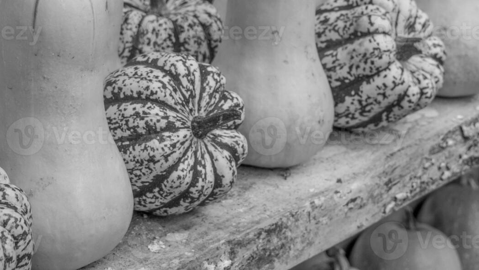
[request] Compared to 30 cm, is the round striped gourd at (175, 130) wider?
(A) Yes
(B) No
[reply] B
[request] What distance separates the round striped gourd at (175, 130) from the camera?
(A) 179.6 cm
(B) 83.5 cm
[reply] B
